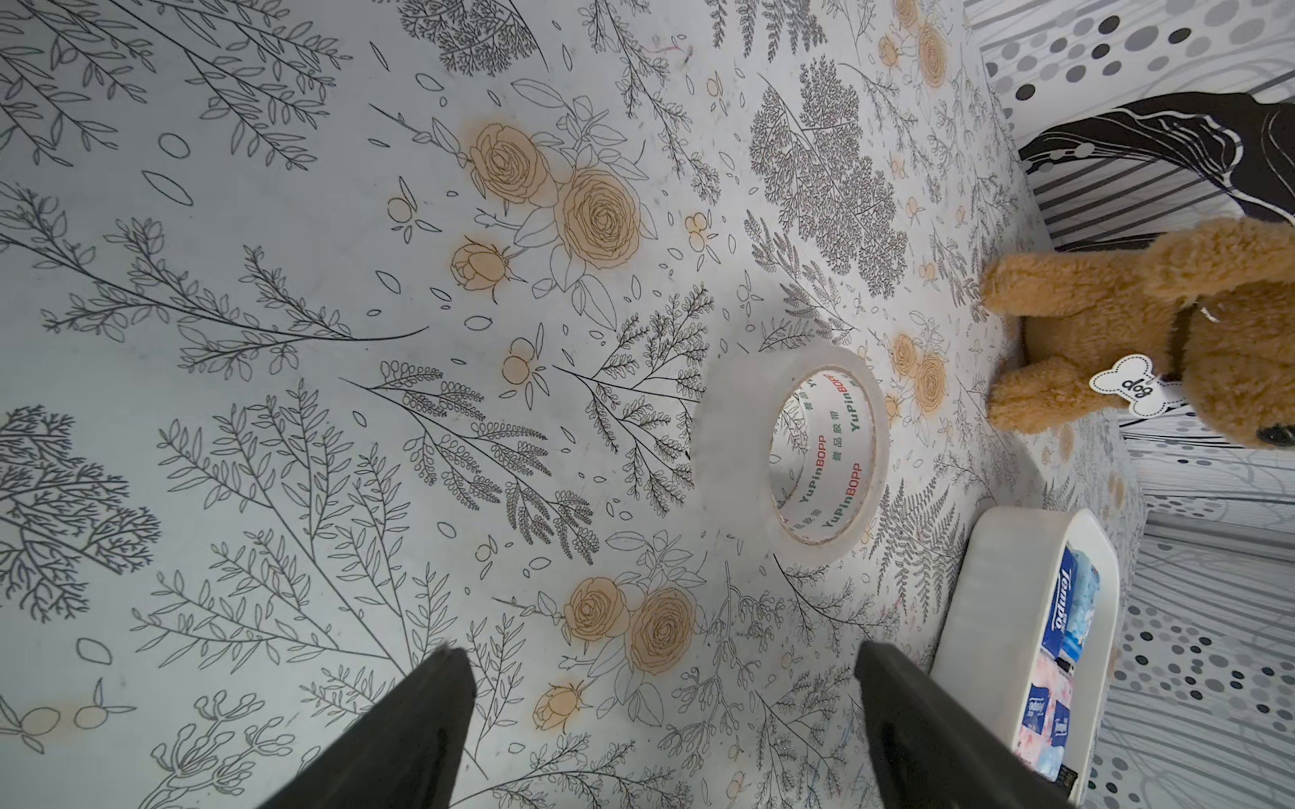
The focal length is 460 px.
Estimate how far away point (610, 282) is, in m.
0.201
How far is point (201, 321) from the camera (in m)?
0.132
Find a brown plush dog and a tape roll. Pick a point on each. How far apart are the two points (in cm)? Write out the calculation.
Brown plush dog: at (1184, 288), depth: about 27.2 cm
Tape roll: at (843, 411), depth: about 24.7 cm
Gap in the image plane: about 22.5 cm
Depth gap = 27.2 - 24.7 = 2.5 cm
Straight-line distance = sqrt(gap in the image plane^2 + depth gap^2) = sqrt(22.5^2 + 2.5^2) = 22.6 cm
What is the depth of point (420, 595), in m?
0.166
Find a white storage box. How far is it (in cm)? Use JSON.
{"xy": [991, 638], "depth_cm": 33.4}
